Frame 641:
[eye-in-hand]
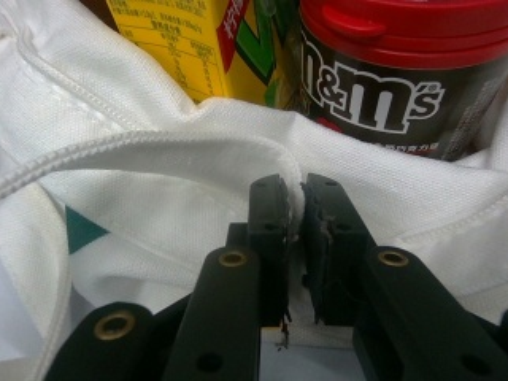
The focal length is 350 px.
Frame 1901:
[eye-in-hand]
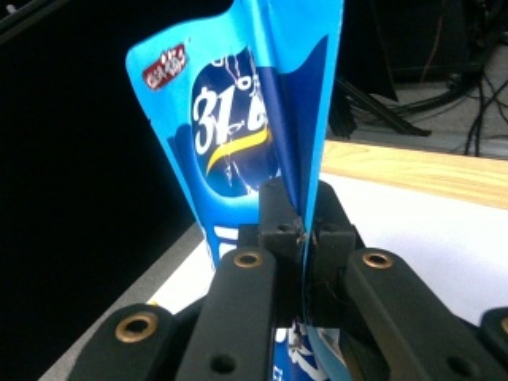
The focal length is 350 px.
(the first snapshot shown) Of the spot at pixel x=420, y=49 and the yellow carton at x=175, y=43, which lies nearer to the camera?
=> I'd say the spot at pixel x=420, y=49.
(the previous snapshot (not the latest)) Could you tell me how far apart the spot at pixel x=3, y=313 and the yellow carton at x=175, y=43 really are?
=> My estimate is 111mm.
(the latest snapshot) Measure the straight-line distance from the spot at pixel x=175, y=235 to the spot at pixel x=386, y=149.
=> It comes to 959mm.
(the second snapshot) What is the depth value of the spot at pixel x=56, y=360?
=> Depth: 1129mm.
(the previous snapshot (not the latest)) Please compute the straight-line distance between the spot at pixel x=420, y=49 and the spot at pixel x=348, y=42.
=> roughly 17mm
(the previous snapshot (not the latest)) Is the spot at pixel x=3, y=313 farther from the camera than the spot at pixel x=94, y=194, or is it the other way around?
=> Probably the spot at pixel x=3, y=313.
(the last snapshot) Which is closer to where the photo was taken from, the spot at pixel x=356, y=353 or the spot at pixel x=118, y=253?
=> Looks like the spot at pixel x=356, y=353.
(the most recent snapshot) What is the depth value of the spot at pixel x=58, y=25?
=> Around 845mm.
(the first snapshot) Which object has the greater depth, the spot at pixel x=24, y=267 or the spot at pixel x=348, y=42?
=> It's the spot at pixel x=24, y=267.
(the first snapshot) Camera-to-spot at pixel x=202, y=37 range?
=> The spot at pixel x=202, y=37 sits about 98mm away.
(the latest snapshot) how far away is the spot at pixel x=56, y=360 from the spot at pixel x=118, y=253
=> Roughly 402mm in a straight line.
